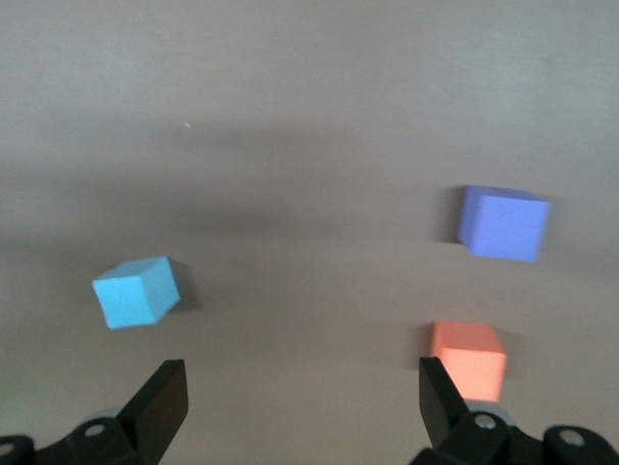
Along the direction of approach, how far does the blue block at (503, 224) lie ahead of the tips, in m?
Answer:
0.208 metres.
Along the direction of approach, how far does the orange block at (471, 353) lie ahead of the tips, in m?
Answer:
0.239 metres.
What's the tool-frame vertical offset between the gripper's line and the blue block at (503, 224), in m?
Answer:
Up 0.033 metres.
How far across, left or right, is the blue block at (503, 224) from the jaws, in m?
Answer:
Right 0.175 metres.
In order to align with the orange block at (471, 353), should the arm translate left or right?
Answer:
Right.
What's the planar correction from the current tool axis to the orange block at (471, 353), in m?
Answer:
Right 0.163 metres; down 0.108 metres.
